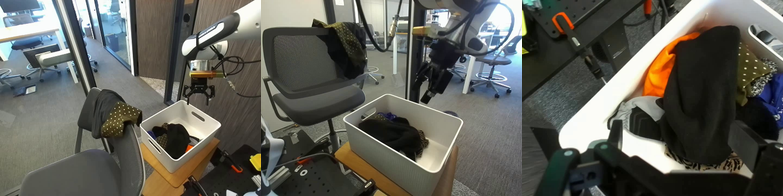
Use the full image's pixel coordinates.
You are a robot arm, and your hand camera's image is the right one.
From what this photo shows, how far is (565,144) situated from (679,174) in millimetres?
244

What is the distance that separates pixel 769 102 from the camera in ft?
1.330

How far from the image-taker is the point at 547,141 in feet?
3.004

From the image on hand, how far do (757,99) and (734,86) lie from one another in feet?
0.265

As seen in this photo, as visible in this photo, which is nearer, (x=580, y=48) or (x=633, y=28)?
(x=580, y=48)

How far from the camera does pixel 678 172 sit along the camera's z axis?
98mm

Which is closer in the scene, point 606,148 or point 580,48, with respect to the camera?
point 606,148

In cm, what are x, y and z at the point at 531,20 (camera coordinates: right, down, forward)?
(-24.4, -15.6, 38.7)

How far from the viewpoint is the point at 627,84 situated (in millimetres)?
380

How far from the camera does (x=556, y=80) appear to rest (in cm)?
117.1

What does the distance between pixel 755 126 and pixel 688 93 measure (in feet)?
0.466

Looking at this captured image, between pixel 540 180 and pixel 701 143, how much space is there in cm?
30.3

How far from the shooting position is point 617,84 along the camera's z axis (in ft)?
1.062

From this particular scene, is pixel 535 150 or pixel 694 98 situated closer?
pixel 694 98

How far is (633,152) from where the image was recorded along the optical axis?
42.5cm

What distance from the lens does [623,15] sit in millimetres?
408

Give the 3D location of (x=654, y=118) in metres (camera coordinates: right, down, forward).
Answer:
(0.004, 0.041, 0.398)
